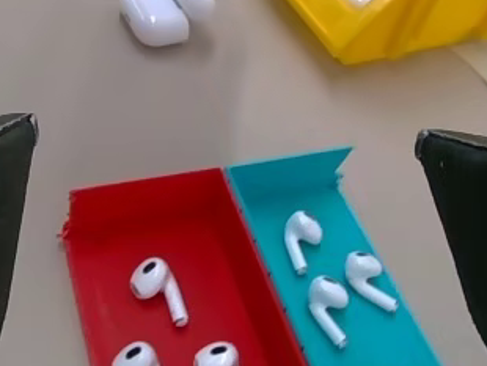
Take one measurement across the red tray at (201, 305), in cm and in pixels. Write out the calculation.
True size: about 7.9 cm
Endpoints: (83, 333), (272, 290)
Apparent size = sqrt((272 - 83)^2 + (333 - 290)^2) = 194 px
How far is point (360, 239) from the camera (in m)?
0.310
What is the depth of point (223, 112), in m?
0.355
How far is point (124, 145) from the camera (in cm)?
32.5
